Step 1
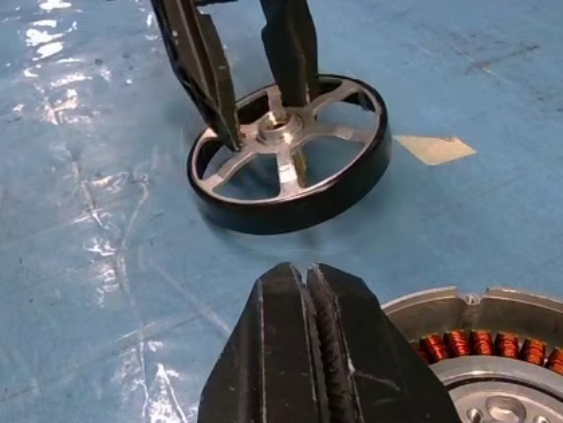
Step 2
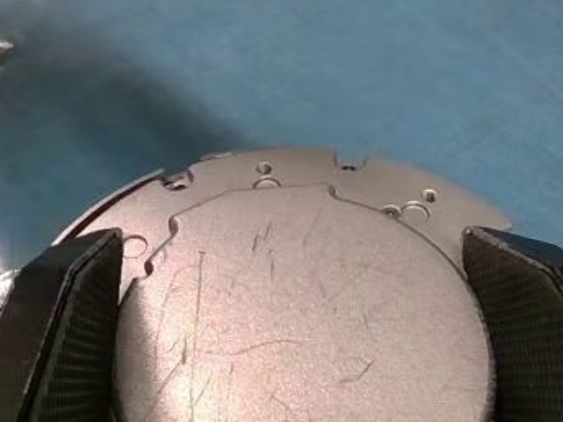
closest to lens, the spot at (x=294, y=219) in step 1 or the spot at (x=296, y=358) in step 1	The spot at (x=296, y=358) in step 1
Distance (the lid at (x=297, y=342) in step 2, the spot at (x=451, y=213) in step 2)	1.6 inches
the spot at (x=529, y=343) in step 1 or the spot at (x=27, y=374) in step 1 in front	The spot at (x=529, y=343) in step 1
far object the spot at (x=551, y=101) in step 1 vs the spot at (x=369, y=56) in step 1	The spot at (x=369, y=56) in step 1
